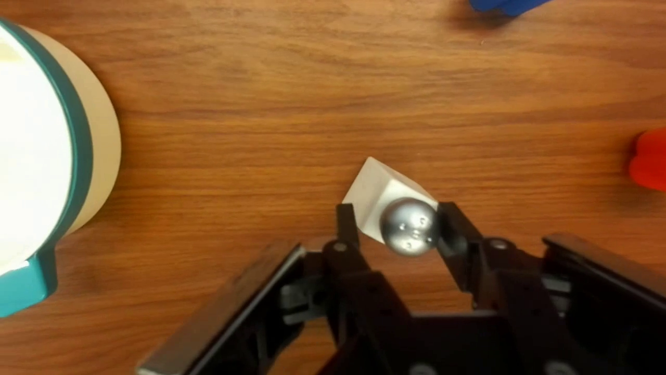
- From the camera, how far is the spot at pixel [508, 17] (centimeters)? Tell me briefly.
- It's about 23.0 centimetres away.
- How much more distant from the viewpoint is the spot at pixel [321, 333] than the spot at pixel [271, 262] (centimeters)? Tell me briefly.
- The spot at pixel [321, 333] is 14.7 centimetres farther back.
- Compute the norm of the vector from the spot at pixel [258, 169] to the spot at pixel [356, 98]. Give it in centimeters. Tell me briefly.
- Straight line: 7.4 centimetres.
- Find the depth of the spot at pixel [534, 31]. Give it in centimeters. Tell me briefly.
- The spot at pixel [534, 31] sits about 23.3 centimetres away.
